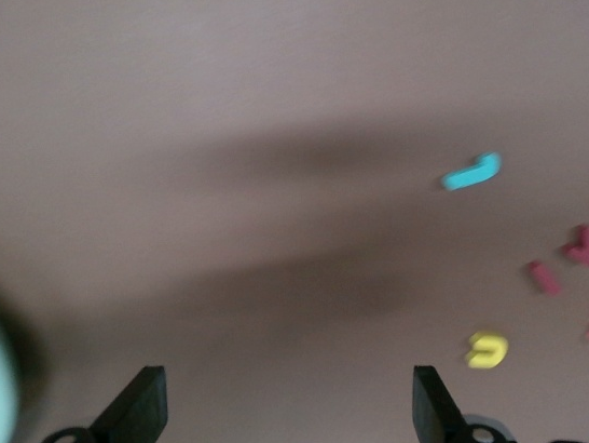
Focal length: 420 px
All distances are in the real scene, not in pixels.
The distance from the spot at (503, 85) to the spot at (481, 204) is 8cm.
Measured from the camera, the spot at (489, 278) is 28cm away.
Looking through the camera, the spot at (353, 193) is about 26cm away.
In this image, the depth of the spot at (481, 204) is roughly 27cm.
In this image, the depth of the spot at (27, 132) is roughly 24cm.
